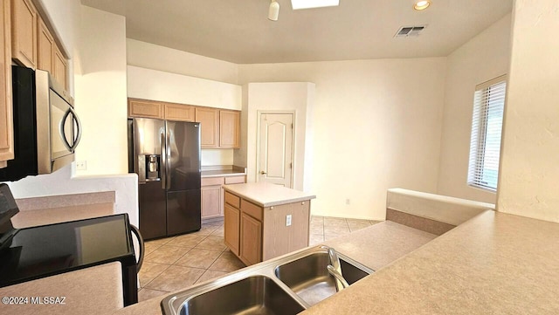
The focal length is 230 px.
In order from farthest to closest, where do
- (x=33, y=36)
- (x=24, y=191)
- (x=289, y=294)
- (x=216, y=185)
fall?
(x=216, y=185)
(x=24, y=191)
(x=33, y=36)
(x=289, y=294)

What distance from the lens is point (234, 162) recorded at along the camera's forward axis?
15.3 feet

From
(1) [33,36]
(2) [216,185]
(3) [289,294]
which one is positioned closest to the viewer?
(3) [289,294]

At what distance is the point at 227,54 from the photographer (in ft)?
13.4

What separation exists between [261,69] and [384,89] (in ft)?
7.59

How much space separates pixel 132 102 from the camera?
11.0ft

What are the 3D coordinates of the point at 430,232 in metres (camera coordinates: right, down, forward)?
(0.95, 0.47, 1.45)

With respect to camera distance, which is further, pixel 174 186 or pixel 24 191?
pixel 174 186

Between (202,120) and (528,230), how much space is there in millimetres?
3970

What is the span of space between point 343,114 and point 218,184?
2.59 m

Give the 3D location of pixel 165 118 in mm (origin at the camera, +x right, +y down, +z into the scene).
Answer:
(-1793, -618, 3627)

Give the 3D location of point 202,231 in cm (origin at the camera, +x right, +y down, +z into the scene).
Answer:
(-120, 115, 358)

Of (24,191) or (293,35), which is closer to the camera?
(24,191)

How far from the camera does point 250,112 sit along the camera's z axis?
4188 millimetres

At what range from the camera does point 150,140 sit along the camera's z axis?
307cm

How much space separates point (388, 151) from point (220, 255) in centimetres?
327

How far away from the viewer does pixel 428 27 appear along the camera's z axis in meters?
2.98

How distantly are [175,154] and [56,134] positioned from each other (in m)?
2.31

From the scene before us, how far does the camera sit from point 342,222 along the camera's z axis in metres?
4.13

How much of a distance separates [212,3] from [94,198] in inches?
91.4

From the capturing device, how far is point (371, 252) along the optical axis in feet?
4.12

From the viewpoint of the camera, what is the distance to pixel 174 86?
12.1 ft

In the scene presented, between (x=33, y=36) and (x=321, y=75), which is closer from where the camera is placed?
(x=33, y=36)
